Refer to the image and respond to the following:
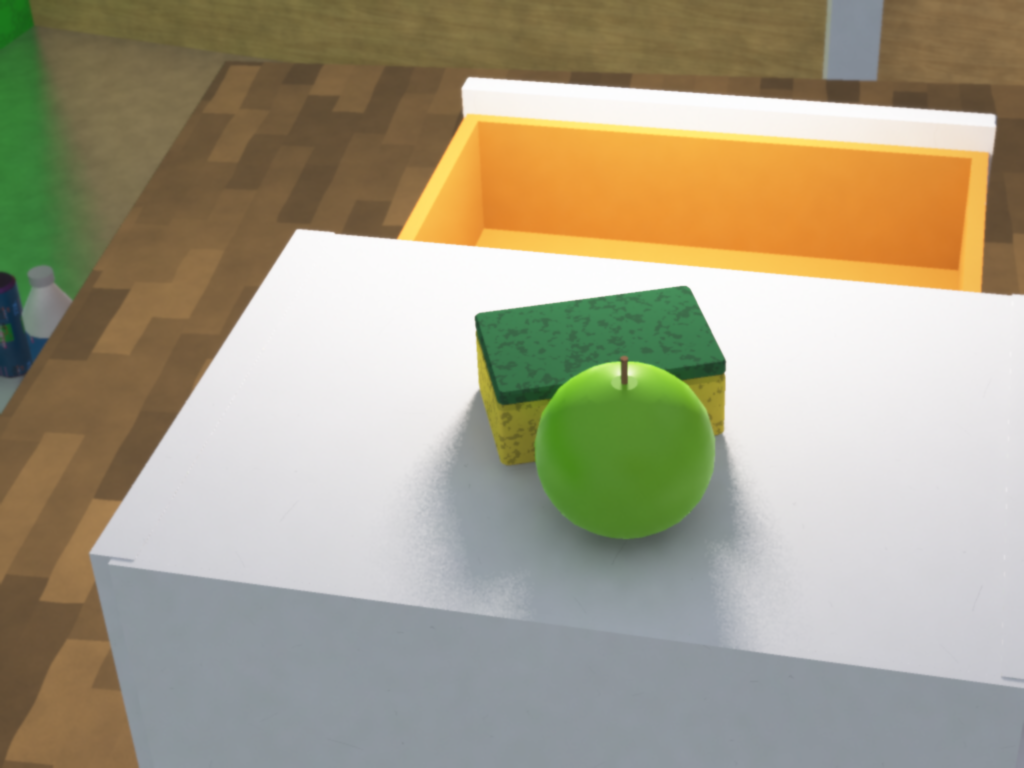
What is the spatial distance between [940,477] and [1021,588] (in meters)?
0.06

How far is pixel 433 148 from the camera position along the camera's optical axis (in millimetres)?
2031

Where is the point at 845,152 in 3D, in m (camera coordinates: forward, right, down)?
(0.937, 0.173, -0.120)

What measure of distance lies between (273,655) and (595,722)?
118 millimetres

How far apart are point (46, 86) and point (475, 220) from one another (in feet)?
11.76

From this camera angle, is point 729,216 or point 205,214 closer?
point 729,216

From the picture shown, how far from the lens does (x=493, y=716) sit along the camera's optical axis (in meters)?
0.64

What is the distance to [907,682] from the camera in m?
0.58

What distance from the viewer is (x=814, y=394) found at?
70.4 cm

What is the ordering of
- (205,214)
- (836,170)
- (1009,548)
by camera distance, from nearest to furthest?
(1009,548) → (836,170) → (205,214)

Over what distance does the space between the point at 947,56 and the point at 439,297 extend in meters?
3.19

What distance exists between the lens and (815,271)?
967 mm

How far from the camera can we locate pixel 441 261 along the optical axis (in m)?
0.80

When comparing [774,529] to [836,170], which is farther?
[836,170]

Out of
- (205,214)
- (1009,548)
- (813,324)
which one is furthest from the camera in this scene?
(205,214)

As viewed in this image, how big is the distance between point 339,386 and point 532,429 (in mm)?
96

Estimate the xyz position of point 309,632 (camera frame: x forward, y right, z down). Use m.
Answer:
(0.635, -0.071, 0.087)

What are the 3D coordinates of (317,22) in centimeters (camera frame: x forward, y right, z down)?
(430.5, -46.4, -86.2)

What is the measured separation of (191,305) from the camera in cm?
178.6

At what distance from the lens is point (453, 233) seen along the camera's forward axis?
953 mm

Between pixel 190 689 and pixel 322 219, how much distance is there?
127.9 cm

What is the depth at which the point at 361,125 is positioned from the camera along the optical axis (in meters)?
2.08

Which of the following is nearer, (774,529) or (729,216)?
(774,529)
